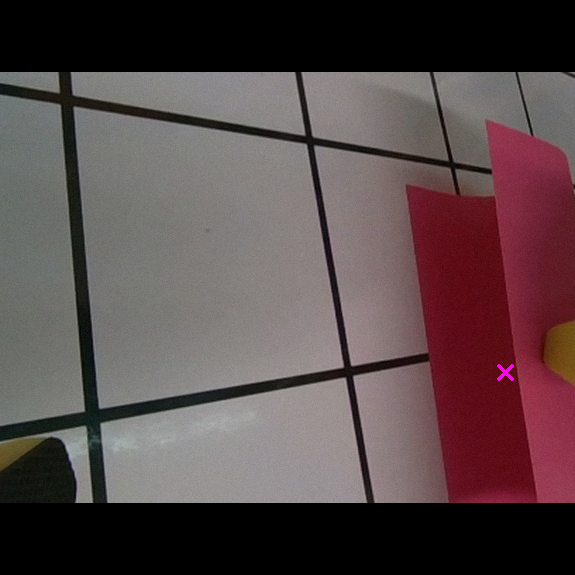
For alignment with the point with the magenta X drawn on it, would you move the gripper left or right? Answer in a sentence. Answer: I'd say right.
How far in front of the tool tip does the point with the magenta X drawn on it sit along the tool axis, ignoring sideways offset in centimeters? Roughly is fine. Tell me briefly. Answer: Approx. 17 cm.
